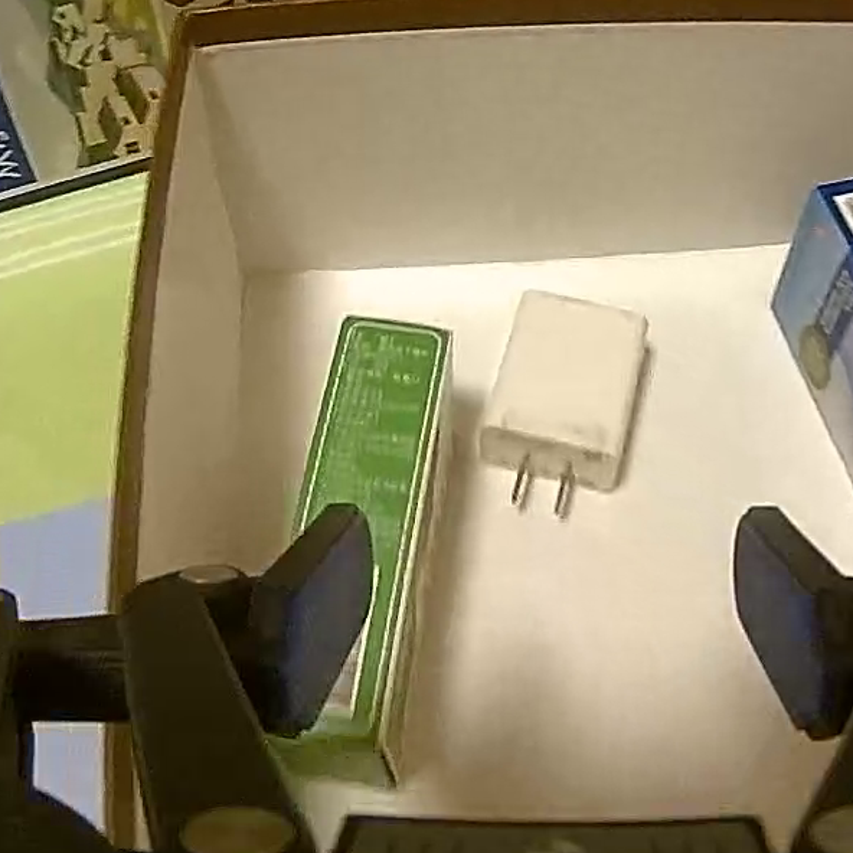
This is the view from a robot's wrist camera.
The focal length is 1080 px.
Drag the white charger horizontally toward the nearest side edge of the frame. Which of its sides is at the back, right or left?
left

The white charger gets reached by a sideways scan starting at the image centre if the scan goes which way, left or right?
right

